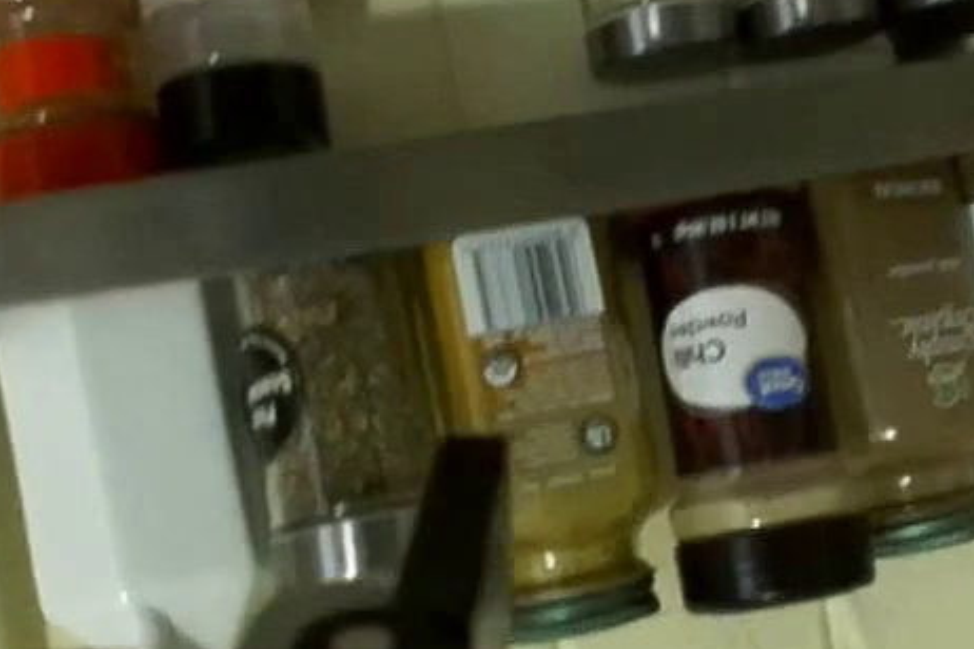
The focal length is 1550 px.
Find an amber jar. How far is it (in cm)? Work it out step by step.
Location: (536, 352)
Opposite edges: (503, 230), (602, 628)
Size in pixels = √((602 − 503)² + (628 − 230)²) = 410 px
True size ≈ 10.6 cm
Depth = focal length × true size ÷ size in pixels = 1550 × 10.6 ÷ 410 = 40.1 cm
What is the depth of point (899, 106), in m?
0.389
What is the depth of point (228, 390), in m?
0.371
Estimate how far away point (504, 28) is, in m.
0.457
